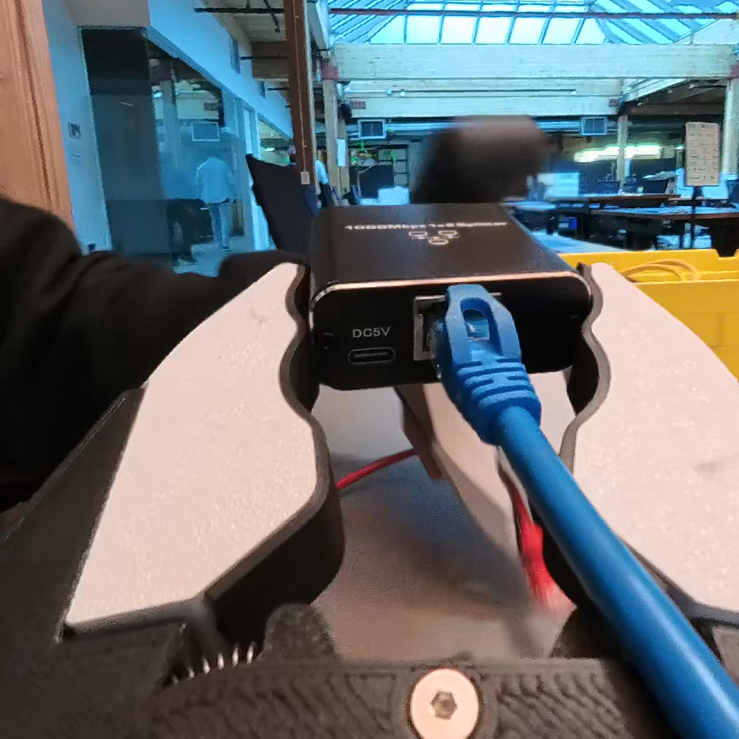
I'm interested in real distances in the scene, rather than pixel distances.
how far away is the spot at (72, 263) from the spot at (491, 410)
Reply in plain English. 40.3 centimeters or so.
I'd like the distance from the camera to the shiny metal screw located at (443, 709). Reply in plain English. 5.6 centimeters or so.
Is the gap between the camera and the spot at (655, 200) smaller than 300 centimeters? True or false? false
